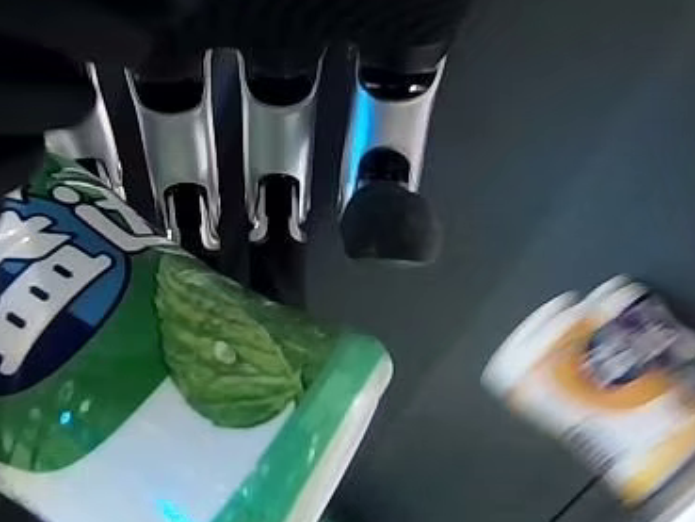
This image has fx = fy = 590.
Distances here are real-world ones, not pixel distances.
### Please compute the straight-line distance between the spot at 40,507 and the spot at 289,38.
I get 7.3 cm.

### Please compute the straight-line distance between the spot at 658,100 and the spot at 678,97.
I get 1.0 cm.

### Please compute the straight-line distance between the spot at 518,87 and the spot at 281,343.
I get 35.3 cm.

